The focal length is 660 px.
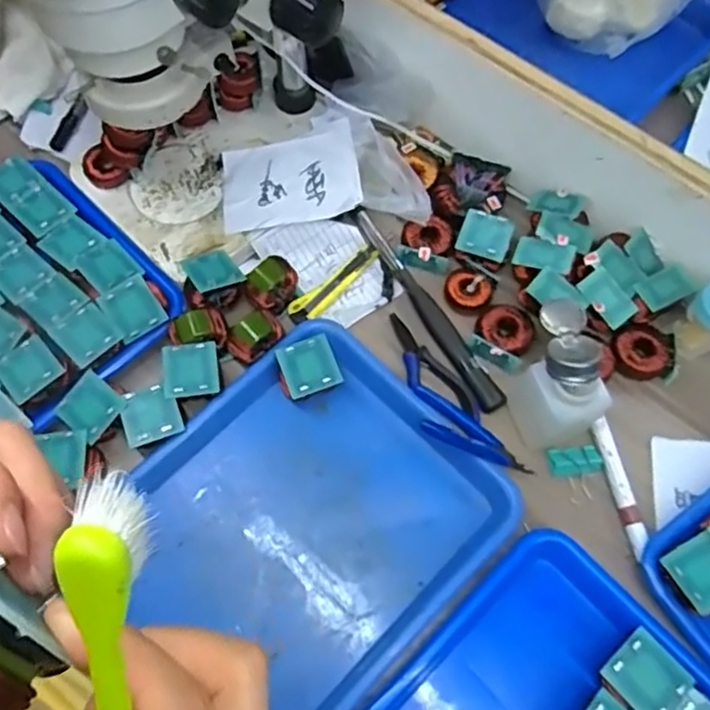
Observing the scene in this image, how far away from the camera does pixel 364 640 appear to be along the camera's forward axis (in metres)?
0.505

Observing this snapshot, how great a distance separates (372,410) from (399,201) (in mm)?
198

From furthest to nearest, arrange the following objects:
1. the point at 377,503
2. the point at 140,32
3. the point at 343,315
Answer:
the point at 343,315
the point at 377,503
the point at 140,32

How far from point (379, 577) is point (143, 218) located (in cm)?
39.5

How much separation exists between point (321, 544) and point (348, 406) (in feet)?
0.396

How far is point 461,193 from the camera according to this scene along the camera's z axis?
2.124ft

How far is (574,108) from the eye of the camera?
0.560 meters

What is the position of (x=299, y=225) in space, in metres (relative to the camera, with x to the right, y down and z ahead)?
(-0.053, -0.123, 0.624)

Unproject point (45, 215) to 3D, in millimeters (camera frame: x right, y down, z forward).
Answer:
(-291, -131, 607)

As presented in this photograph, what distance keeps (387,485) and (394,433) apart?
0.152ft

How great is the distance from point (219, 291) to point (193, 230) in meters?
0.080

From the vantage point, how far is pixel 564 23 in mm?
724

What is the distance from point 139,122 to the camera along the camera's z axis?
495mm

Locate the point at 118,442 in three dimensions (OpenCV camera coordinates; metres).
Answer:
(-0.205, 0.076, 0.568)

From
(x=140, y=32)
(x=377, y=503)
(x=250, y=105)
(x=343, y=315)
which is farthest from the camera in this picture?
(x=250, y=105)

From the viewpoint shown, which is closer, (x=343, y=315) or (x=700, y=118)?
(x=343, y=315)

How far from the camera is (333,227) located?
642 millimetres

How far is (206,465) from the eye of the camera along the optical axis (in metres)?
0.556

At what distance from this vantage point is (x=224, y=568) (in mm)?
529

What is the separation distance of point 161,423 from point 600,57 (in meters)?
0.598

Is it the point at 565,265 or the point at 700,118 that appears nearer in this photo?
the point at 565,265

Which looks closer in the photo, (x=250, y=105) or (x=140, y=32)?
(x=140, y=32)

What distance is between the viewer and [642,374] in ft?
1.947
